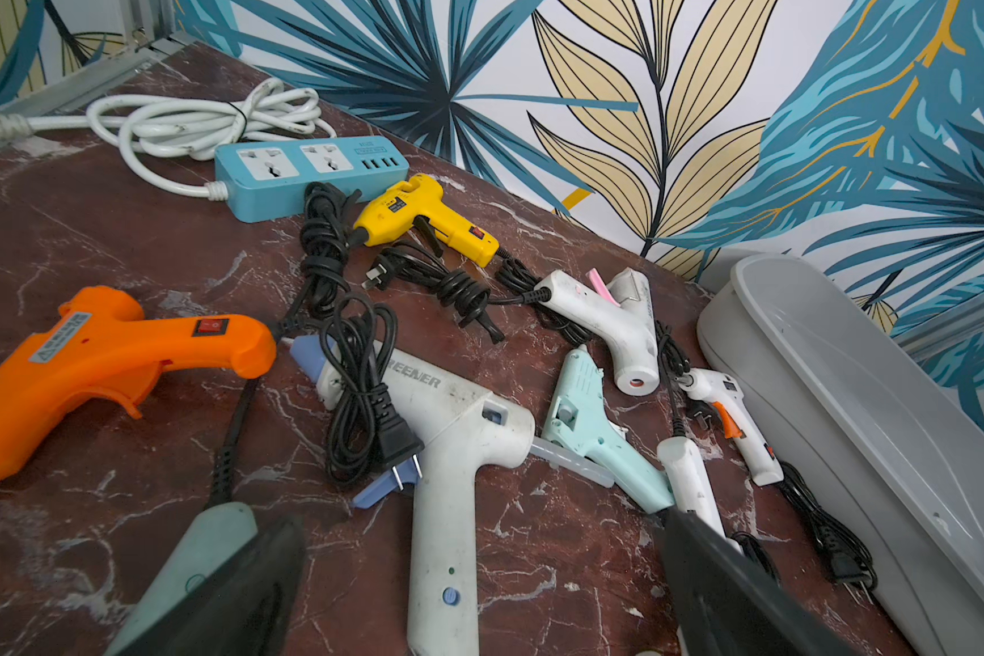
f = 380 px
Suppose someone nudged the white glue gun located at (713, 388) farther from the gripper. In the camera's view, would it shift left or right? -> right
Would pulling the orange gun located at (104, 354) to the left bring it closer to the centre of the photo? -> no
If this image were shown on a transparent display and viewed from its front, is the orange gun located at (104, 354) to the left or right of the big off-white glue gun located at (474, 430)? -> left
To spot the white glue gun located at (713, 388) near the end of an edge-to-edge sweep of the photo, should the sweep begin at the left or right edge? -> left
